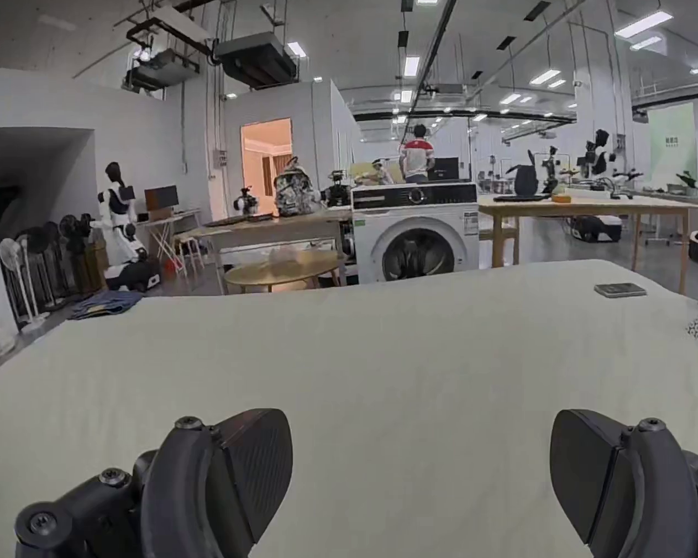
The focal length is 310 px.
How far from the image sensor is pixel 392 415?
41.4cm

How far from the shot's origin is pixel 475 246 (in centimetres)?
141.0

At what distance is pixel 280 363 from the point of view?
59.1 centimetres

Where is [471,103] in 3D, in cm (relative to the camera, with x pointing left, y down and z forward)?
(-306.7, -474.1, 708.7)

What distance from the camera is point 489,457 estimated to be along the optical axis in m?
0.306

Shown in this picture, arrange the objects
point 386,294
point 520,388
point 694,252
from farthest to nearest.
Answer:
1. point 694,252
2. point 386,294
3. point 520,388

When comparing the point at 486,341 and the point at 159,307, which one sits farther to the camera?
the point at 159,307

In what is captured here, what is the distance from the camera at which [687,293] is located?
150.8 centimetres

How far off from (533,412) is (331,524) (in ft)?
0.962

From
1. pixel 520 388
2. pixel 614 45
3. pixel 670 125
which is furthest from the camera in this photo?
pixel 614 45

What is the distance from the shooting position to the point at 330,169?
6.179 m

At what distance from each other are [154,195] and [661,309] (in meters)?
6.069

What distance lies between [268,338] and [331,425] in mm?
332

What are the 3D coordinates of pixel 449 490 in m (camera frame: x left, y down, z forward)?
(-0.095, 0.230, 0.278)

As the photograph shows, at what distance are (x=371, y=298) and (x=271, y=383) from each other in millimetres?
418

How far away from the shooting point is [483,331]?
1.927ft

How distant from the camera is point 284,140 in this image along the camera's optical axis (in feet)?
20.395

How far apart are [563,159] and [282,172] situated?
6.414m

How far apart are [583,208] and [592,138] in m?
5.521

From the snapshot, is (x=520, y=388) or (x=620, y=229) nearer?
(x=520, y=388)

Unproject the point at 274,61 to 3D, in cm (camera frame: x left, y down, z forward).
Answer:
(151.1, -376.9, 466.1)

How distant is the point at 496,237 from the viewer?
145.3 cm

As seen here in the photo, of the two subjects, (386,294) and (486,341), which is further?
(386,294)
